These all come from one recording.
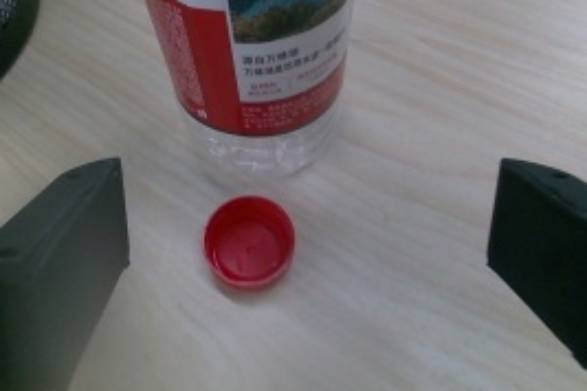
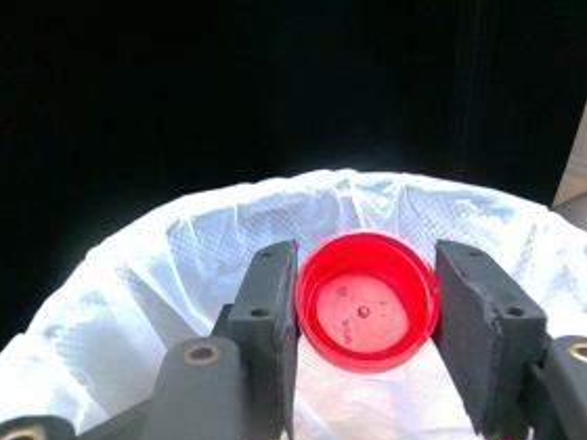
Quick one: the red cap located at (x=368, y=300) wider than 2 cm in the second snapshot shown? Yep
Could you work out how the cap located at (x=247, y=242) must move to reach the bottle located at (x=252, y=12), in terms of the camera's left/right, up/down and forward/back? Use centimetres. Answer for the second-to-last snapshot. Right 0.3 cm, up 7.0 cm, back 5.5 cm
